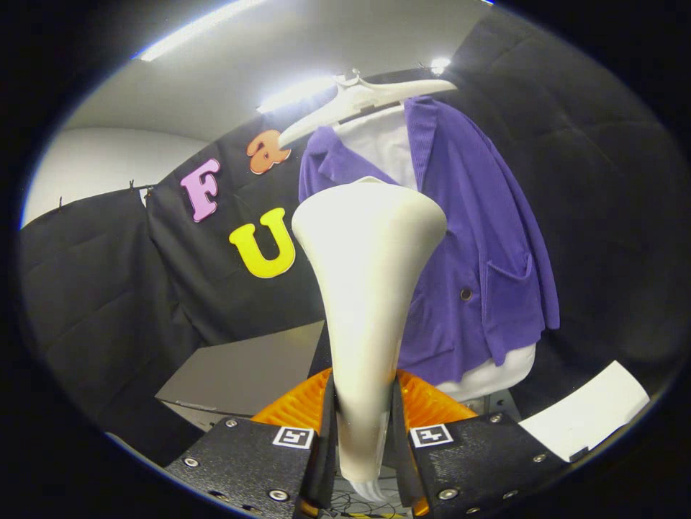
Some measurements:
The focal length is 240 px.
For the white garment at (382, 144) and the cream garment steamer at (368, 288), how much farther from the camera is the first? Around 22.6 centimeters deeper.
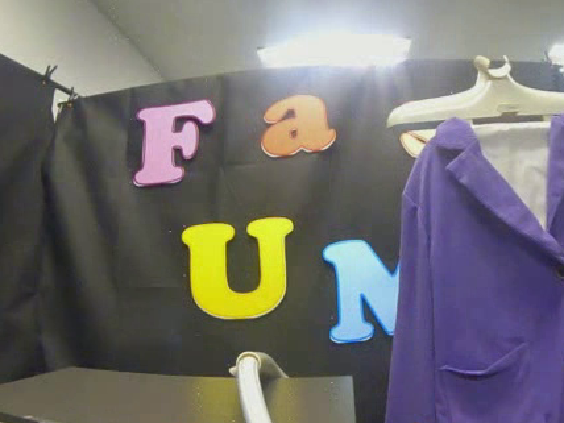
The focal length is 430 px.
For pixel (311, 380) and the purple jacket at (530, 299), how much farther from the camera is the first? Around 12.2 centimeters deeper.
